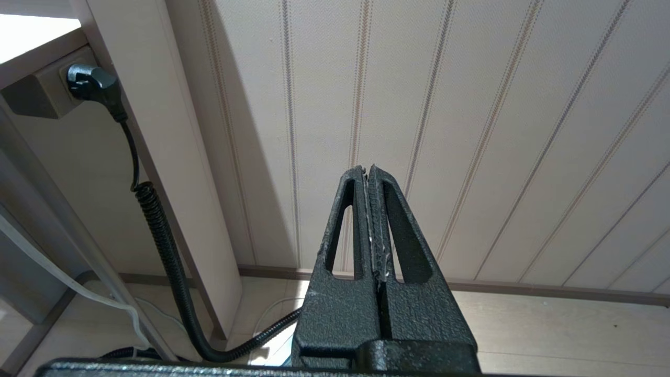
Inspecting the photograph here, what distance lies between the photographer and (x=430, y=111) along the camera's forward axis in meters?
0.564

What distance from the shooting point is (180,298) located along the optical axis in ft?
1.895

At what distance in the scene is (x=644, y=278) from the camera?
30.76 inches

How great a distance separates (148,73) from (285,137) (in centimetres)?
25.0

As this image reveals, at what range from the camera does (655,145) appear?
553 mm

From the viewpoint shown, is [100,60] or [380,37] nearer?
[100,60]

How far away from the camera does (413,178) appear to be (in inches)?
25.90

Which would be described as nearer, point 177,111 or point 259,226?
point 177,111

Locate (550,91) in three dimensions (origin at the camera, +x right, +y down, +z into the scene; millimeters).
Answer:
(330, -151, 516)

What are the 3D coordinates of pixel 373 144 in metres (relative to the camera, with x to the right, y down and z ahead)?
(0.066, -0.083, 0.620)

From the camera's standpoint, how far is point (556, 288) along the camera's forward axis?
85.2 centimetres

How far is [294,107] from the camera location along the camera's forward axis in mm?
588

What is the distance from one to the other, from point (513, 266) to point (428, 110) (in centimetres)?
48.0

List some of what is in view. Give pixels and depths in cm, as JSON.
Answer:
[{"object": "black plug", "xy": [91, 84], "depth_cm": 33.7}]

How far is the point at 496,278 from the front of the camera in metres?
0.837

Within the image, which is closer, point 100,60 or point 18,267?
point 100,60

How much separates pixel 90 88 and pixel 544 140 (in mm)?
647

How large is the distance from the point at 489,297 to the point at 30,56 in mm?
994
